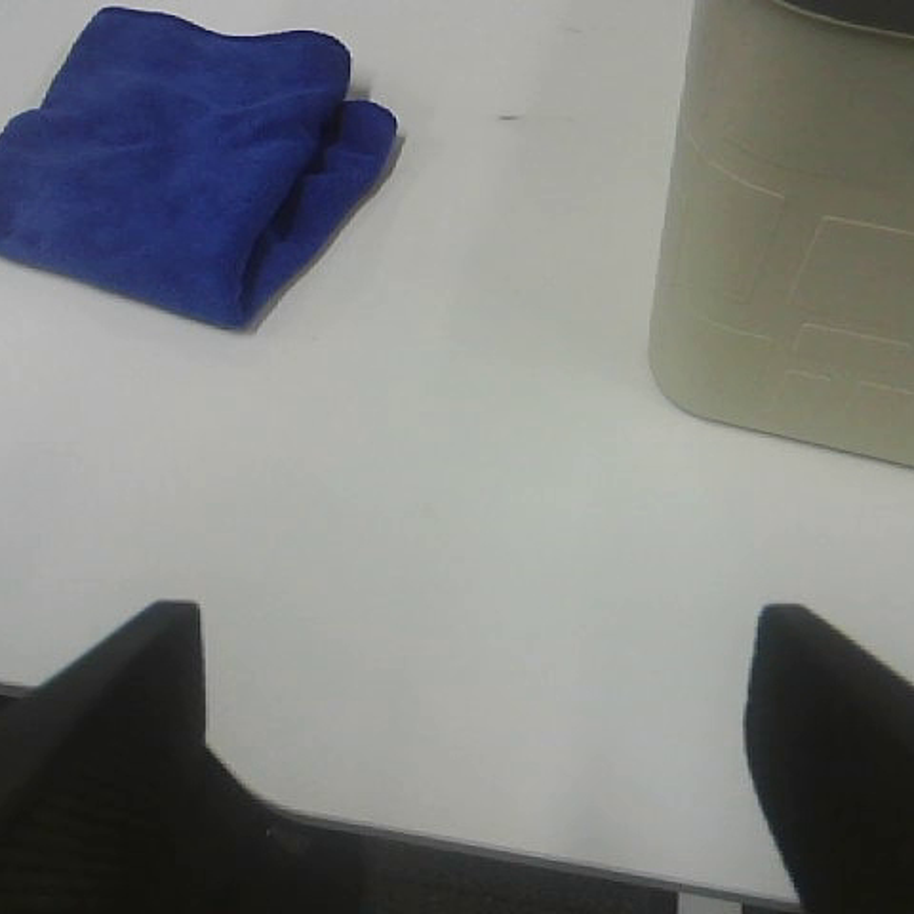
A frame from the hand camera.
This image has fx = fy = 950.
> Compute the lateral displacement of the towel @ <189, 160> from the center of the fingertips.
Left: 12.8 cm.
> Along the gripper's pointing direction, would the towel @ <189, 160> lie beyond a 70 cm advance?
No.
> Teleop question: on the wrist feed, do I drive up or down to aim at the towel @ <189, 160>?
Up.
